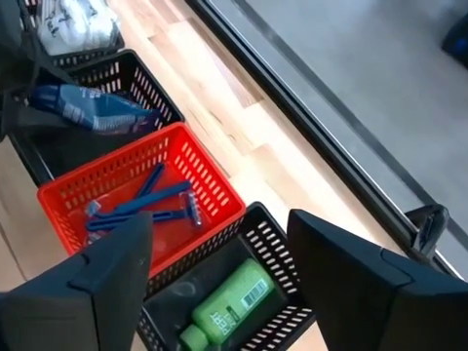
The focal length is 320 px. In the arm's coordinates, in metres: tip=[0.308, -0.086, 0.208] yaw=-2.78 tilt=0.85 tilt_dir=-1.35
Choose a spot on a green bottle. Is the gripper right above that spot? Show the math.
Green bottle: at (228, 302)
Spot straight below the gripper: (172, 300)
Offset right in the image ≈ 0.049 m
Offset up in the image ≈ -0.003 m
Image right, in the arm's axes = (cos(yaw), sin(yaw)) = (cos(-2.78), sin(-2.78)) = (-0.935, -0.354)
Image up, in the arm's axes = (-sin(yaw), cos(yaw)) = (0.354, -0.935)
Move = offset right × image right + offset up × image up = 0.049 × (-0.935, -0.354) + (-0.003) × (0.354, -0.935) = (-0.047, -0.015) m
Target = tip + move = (0.308, -0.086) + (-0.047, -0.015) = (0.261, -0.101) m
Distance to move = √((-0.047)² + (-0.015)²) = 0.049 m
Lined up (within 0.02 m)? 0.049 ≥ 0.02, so no
